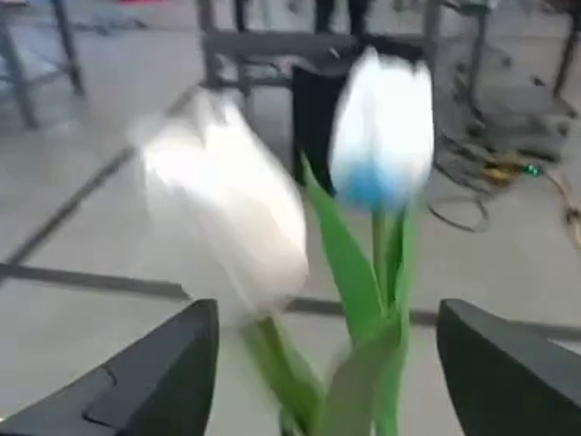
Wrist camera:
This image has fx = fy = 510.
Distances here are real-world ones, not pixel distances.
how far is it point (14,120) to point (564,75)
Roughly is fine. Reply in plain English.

The distance of point (14,120) from point (564,75) is about 11 ft.

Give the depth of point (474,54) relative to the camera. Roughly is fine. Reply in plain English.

The camera sees point (474,54) at a depth of 10 ft.

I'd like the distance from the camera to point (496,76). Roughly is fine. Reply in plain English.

In camera coordinates, point (496,76) has a depth of 11 ft.

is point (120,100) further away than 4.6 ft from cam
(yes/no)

yes

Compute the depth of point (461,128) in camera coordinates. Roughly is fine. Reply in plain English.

The image puts point (461,128) at a depth of 10 ft.

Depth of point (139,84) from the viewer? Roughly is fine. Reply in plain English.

By my estimate, point (139,84) is 12 ft from the camera.

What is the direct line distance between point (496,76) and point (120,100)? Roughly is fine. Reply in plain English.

The estimated distance from point (120,100) to point (496,76) is 8 ft.

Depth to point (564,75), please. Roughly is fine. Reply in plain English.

From the viewpoint of this photo, point (564,75) is 10 ft away.

